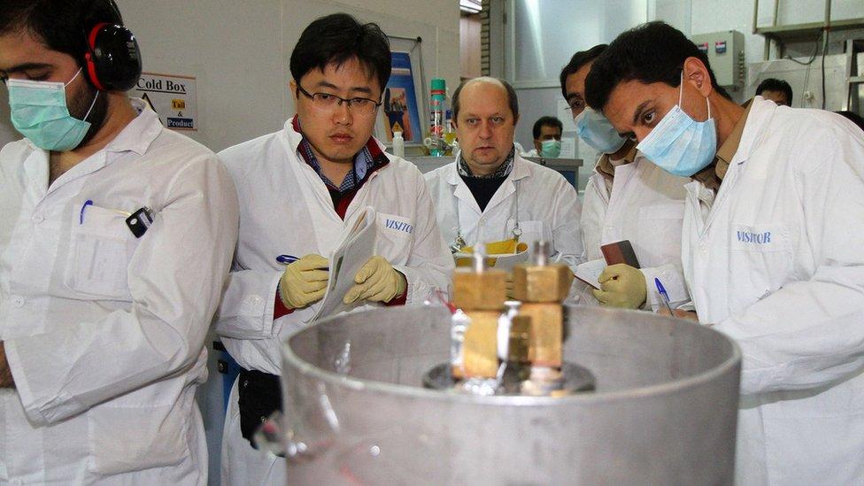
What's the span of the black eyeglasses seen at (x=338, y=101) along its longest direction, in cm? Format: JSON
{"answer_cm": 14}

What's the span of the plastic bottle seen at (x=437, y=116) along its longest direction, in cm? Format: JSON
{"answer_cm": 22}

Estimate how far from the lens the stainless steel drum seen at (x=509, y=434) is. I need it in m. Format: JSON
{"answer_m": 1.01}

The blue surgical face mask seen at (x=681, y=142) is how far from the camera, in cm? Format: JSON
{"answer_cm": 175}

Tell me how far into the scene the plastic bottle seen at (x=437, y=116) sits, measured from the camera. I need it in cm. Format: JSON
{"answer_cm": 300}

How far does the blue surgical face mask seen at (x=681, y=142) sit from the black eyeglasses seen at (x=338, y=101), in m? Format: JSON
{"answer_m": 0.58}

